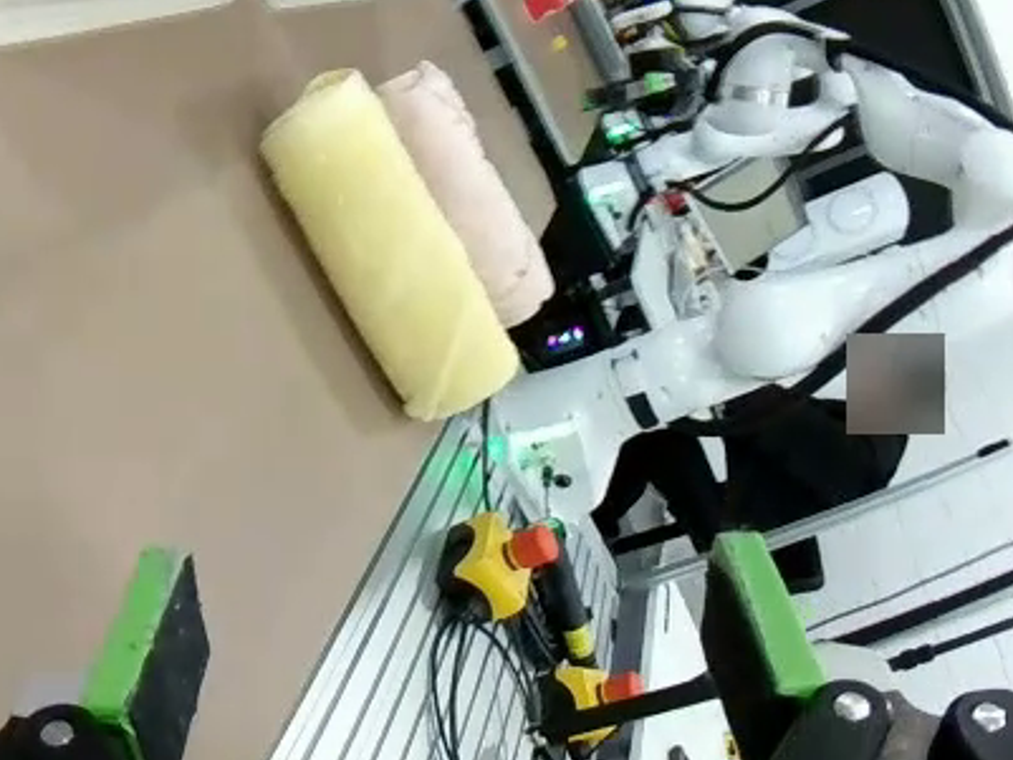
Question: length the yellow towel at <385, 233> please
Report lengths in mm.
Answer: 212 mm

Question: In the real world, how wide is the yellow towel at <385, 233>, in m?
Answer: 0.081 m

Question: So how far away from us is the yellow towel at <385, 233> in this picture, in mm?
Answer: 529 mm

